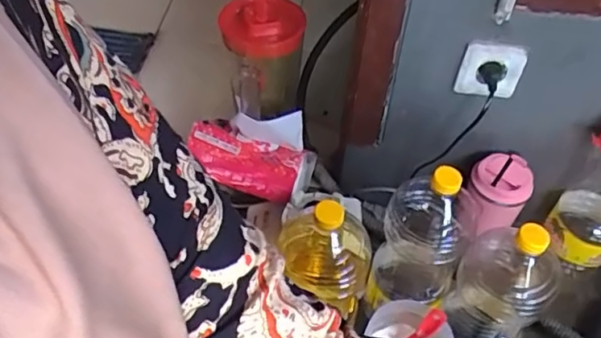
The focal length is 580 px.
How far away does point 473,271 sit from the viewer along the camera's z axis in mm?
681

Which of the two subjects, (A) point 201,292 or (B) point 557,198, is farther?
(B) point 557,198

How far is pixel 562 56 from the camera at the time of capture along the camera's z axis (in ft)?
2.50

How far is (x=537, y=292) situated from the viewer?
23.52 inches

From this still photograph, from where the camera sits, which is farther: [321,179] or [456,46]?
[321,179]

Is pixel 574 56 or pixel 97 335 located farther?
pixel 574 56

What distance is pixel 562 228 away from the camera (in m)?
0.83

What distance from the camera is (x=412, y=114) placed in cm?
84.6

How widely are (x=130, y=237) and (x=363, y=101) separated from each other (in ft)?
2.14

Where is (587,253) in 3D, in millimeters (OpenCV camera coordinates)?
(416, 122, 834)

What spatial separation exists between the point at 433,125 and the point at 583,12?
0.24 metres

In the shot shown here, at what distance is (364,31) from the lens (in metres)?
0.73

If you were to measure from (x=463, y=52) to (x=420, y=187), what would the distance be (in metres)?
0.17

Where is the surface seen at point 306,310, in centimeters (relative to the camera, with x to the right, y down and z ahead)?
(0.3, 6.6, 26.9)

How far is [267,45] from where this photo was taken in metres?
0.81

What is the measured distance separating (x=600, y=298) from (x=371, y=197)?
38.9 cm

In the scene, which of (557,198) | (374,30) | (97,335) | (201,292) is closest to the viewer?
(97,335)

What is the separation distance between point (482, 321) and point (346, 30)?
558 millimetres

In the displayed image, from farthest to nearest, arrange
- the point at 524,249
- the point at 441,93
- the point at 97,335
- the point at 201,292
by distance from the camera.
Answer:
the point at 441,93 > the point at 524,249 > the point at 201,292 > the point at 97,335

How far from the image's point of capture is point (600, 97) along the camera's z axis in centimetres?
81.9

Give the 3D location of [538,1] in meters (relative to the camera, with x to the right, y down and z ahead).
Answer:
(0.273, -0.193, 0.661)

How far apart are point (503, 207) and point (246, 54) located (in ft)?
1.35

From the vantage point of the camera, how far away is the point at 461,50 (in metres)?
0.72
